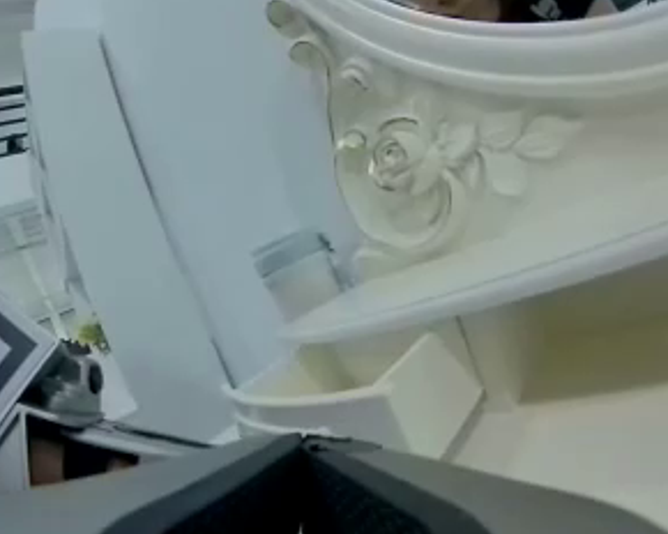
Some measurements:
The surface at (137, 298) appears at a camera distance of 78cm.
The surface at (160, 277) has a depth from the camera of 83cm.
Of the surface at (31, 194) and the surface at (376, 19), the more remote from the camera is the surface at (31, 194).
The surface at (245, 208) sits 60cm from the camera.
